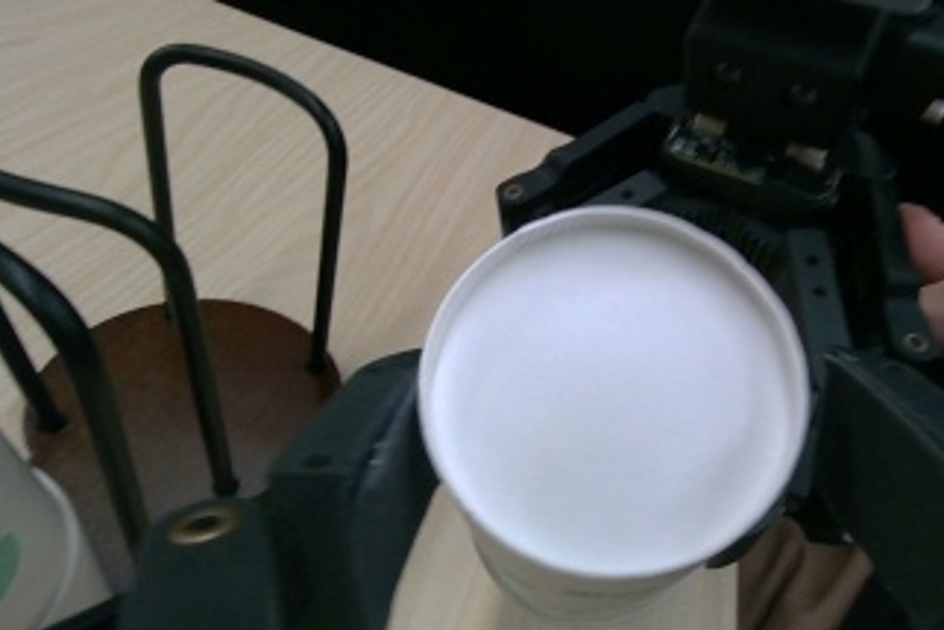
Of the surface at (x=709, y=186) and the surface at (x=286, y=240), the surface at (x=286, y=240) is lower.
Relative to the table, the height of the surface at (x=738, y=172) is 6.3 inches.
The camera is 9.0 inches above the table.
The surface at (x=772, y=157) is 6.5 inches above the table.
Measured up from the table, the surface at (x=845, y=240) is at 6.1 inches.
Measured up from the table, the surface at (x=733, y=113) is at 6.7 inches.
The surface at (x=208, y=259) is 0.0 inches above the table.
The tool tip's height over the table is 5.9 inches.
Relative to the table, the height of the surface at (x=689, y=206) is 5.9 inches.
